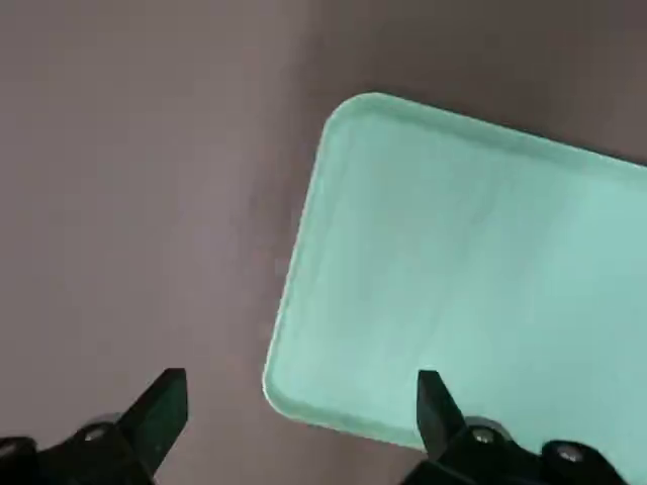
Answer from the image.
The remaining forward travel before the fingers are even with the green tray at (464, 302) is 14.7 centimeters.
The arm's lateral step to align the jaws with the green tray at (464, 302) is 11.3 centimeters to the right.
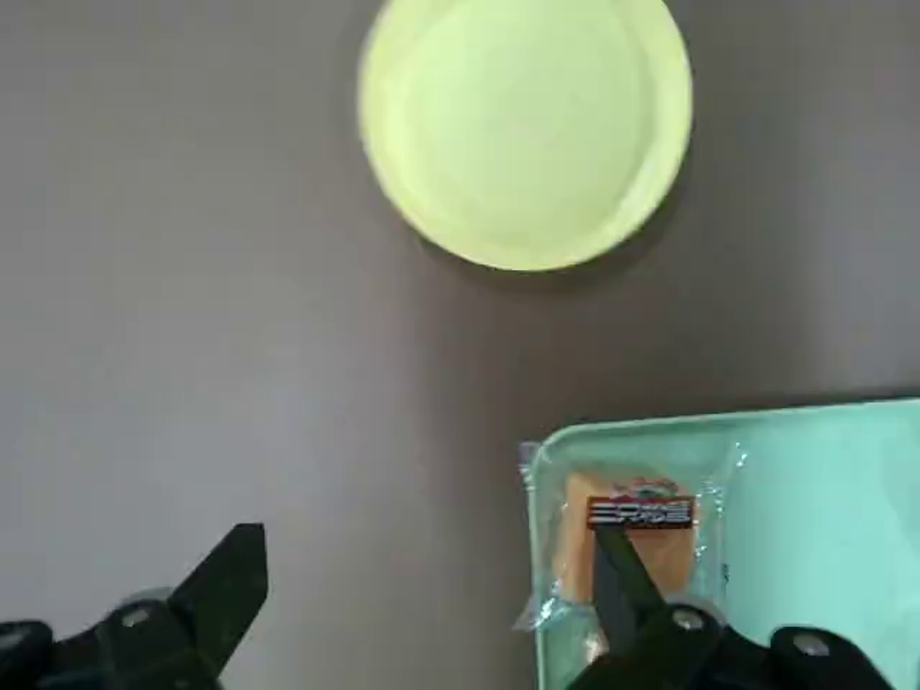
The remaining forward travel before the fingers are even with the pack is 15.1 centimeters.
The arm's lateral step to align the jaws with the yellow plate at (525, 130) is 4.2 centimeters to the right.
